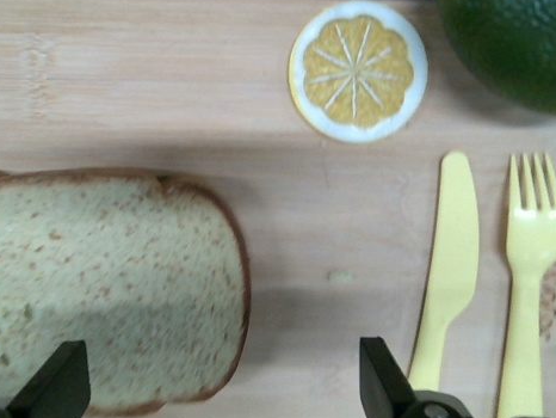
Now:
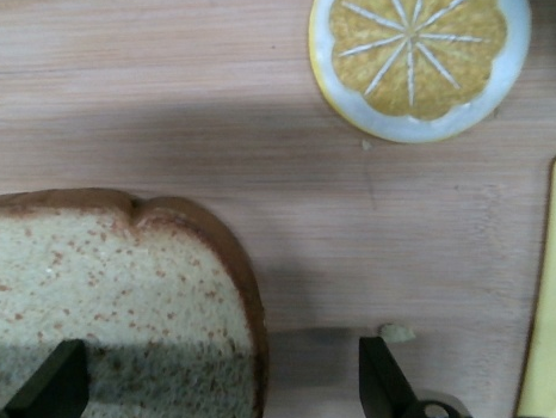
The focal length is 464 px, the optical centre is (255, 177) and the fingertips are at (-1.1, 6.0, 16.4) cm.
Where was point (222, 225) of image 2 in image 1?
[222, 196]
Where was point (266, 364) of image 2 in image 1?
[250, 295]
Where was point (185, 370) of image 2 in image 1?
[193, 299]
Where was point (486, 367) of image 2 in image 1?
[399, 300]
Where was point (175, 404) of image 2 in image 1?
[184, 325]
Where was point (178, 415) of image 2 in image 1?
[185, 333]
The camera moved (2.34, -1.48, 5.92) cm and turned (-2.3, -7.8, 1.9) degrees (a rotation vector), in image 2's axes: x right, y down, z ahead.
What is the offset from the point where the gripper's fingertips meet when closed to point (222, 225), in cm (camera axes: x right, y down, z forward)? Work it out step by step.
Same point in image 1: (222, 196)
Lens distortion: small
With the camera's turn undone = (222, 196) rotated by (2.3, 7.8, -1.9) degrees = (286, 177)
Shift in x = 286 - 222 = 64 px
Pixels from centre = 286 - 255 = 31 px
Depth = (focal length * move right - pixels from centre * move ahead) / shift = (464 * 2.34 - 31 * 5.92) / 64 = (1085.76 - 183.52) / 64 = 902.24 / 64 = 14.1 cm
Right of the camera = (x - centre x) * depth / focal length = (222 - 255) * 14.1 / 464 = -1.0 cm
Down from the camera = (y - centre y) * depth / focal length = (225 - 177) * 14.1 / 464 = 1.5 cm
Offset = (right, down, depth) - fingertips = (-1.0, 1.5, 14.1) - (-1.1, 6.0, 16.4) = (0.1, -4.5, -2.3) cm
Is that point where the fingertips would close? no
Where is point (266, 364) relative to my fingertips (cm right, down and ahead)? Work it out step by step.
Same point in image 1: (250, 295)
Lens distortion: small
With the camera's turn undone = (250, 295) rotated by (2.3, 7.8, -1.9) degrees = (317, 275)
Shift in y = 275 - 364 = -89 px
Pixels from centre = 275 - 177 = 98 px
Depth = (focal length * move down - pixels from centre * move ahead) / shift = (464 * (-1.48) - 98 * 5.92) / (-89) = (-686.72 - 580.16) / (-89) = -1266.88 / (-89) = 14.2 cm
Right of the camera = (x - centre x) * depth / focal length = (266 - 255) * 14.2 / 464 = 0.3 cm
Down from the camera = (y - centre y) * depth / focal length = (364 - 177) * 14.2 / 464 = 5.7 cm
Offset = (right, down, depth) - fingertips = (0.3, 5.7, 14.2) - (-1.1, 6.0, 16.4) = (1.4, -0.3, -2.2) cm
Is that point where the fingertips would close? yes
